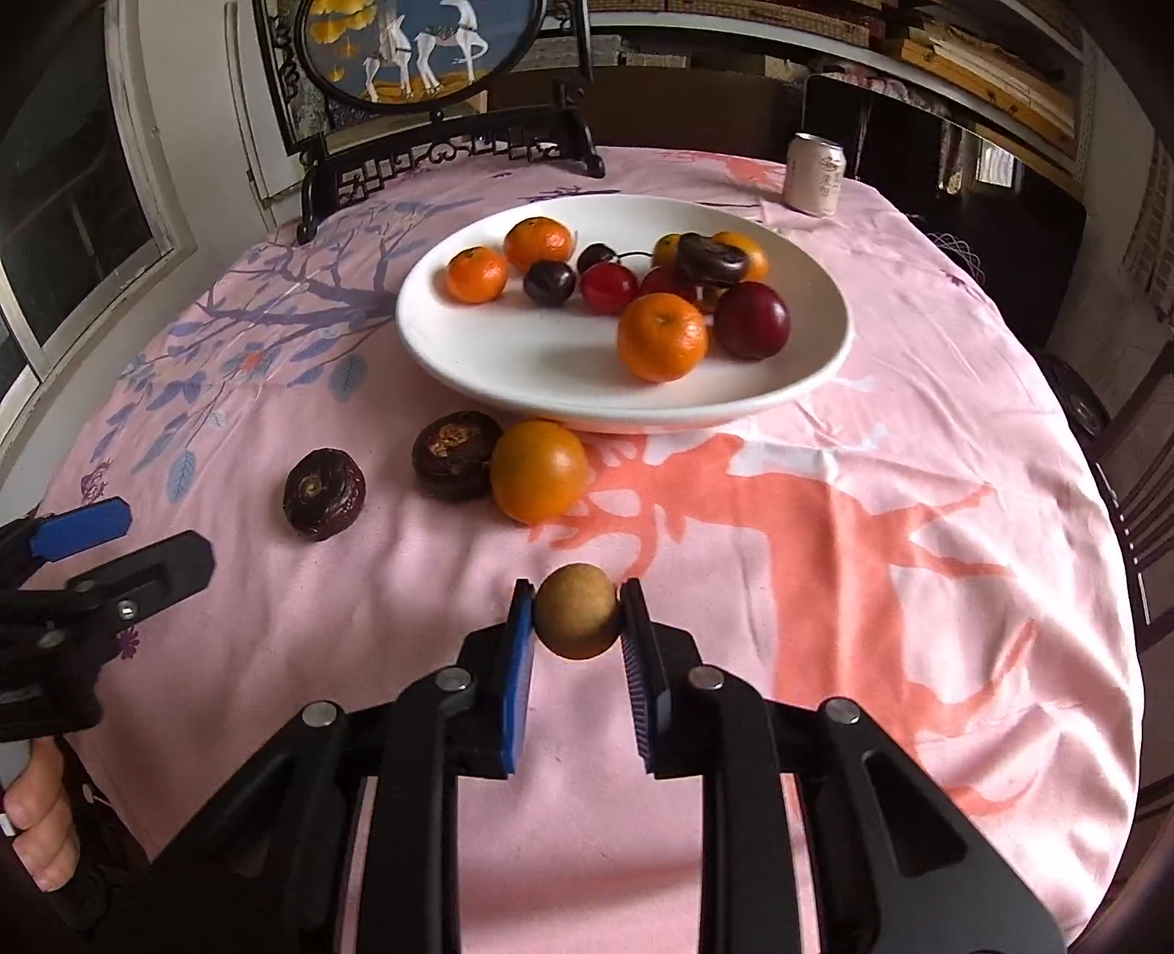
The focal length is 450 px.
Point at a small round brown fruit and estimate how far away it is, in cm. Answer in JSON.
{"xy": [577, 610], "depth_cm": 10.5}
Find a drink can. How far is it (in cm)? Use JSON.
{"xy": [815, 173], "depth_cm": 34.5}
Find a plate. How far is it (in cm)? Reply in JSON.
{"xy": [513, 352], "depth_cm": 22.8}
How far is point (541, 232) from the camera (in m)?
0.25
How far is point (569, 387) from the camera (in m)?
0.21
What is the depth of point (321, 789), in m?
0.04
